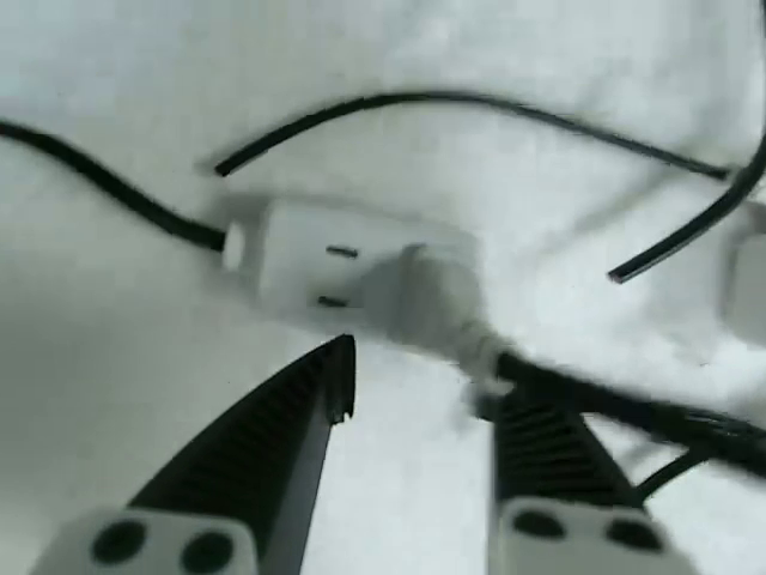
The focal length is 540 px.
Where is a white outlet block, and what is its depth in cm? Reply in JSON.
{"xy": [320, 262], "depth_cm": 12.4}
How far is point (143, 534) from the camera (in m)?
0.073
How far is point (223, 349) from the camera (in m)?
0.136
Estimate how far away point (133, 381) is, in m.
0.134
